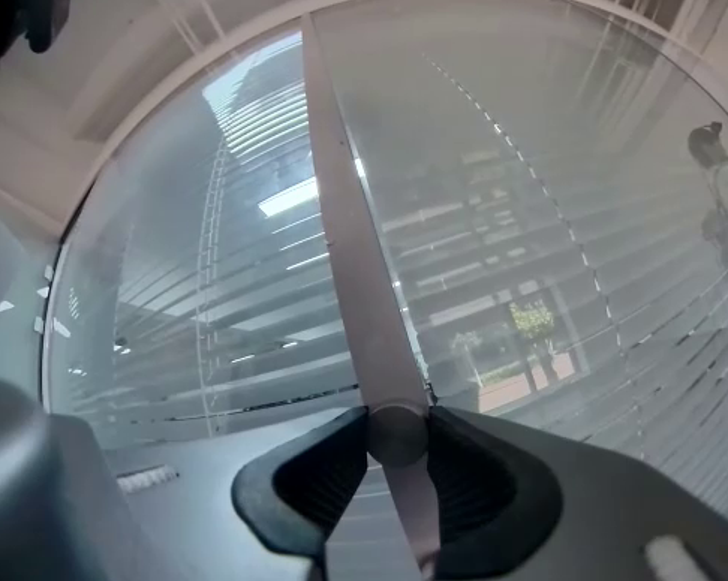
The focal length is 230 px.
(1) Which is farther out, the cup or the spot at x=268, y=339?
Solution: No cup in view.
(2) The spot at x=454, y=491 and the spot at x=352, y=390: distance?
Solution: 93 millimetres.
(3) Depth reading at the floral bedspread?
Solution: Not visible.
